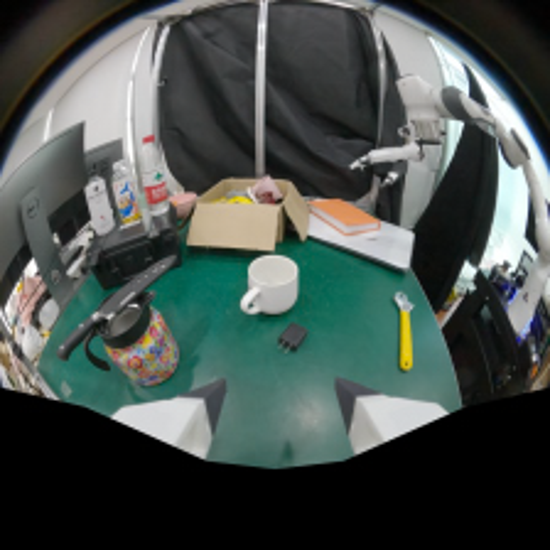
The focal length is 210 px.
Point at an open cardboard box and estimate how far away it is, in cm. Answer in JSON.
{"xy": [246, 214], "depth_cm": 52.5}
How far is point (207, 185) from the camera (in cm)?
93.6
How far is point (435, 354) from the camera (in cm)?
31.5
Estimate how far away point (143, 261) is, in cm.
45.4
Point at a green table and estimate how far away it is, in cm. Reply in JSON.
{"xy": [332, 283], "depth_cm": 48.3}
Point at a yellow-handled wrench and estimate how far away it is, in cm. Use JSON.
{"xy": [403, 332], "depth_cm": 35.4}
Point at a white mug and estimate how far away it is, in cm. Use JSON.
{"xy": [271, 286], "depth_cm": 34.8}
